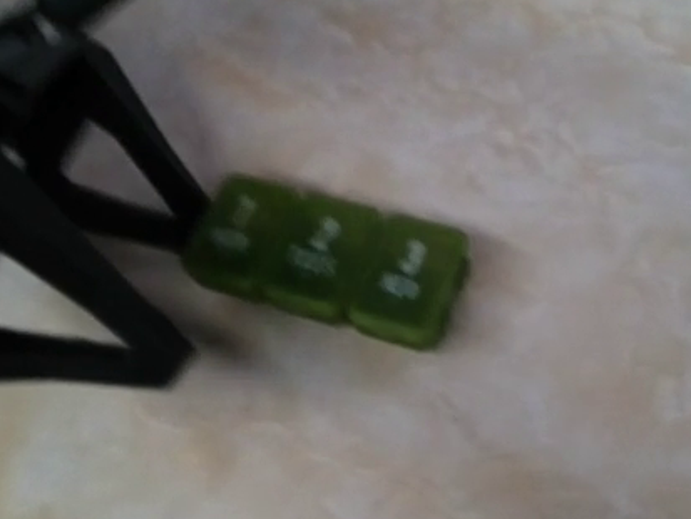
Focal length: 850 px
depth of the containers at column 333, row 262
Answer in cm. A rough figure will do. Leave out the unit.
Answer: 27
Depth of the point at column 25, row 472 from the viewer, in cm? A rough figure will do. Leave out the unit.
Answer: 27
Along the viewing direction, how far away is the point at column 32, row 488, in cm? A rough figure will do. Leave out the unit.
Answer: 27
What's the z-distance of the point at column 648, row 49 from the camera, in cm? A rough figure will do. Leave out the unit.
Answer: 33
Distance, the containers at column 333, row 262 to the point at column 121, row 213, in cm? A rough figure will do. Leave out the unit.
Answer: 9
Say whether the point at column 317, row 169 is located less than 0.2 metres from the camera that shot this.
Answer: nope
